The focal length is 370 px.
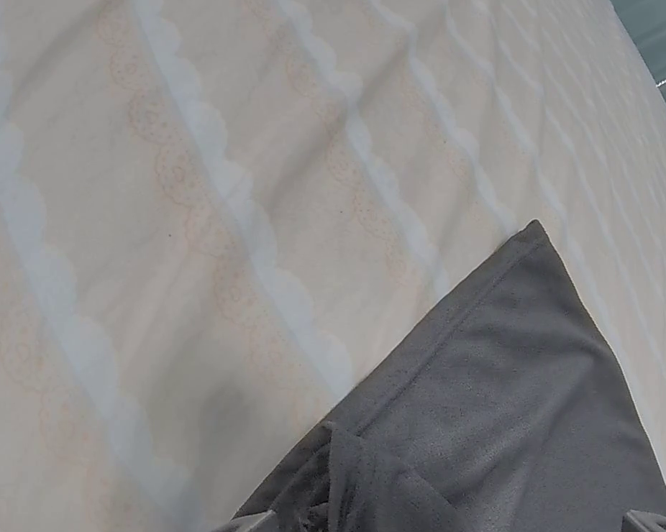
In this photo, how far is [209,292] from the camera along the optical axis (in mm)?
143

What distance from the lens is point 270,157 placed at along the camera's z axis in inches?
6.73

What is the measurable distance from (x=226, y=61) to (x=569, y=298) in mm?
252

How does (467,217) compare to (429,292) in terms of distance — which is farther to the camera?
(467,217)

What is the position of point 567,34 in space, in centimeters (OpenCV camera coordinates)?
(31.5, -36.6, 45.1)

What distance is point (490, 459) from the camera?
15.6 cm

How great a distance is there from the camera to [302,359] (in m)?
0.150

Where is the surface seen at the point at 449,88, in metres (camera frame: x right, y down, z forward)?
(0.075, -0.128, 0.250)

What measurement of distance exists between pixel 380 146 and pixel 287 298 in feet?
0.332

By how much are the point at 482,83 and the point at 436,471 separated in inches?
10.99

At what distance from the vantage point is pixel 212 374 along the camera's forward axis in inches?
5.26

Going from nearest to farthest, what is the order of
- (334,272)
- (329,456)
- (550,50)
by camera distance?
(329,456), (334,272), (550,50)

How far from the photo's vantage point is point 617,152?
1.277ft

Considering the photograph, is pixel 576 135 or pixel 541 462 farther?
pixel 576 135

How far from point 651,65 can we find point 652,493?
4.901 feet

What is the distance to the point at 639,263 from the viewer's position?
325mm

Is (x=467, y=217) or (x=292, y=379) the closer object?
(x=292, y=379)

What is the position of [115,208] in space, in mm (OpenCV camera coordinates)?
(-81, -23, 138)

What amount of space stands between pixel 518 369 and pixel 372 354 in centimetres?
9.1

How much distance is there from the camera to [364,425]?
14.3 cm

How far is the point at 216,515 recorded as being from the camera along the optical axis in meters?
0.115

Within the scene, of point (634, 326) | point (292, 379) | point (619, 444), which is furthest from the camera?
point (634, 326)

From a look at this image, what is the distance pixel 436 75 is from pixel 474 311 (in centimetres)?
16.9
